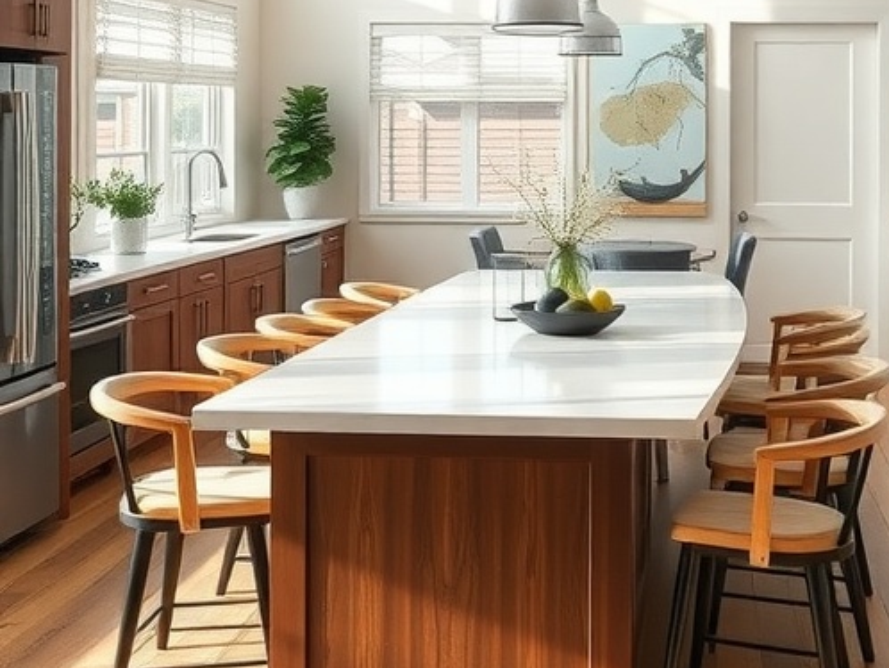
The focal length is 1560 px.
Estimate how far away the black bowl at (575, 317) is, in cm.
472.3
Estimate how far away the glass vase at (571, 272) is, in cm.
480.5
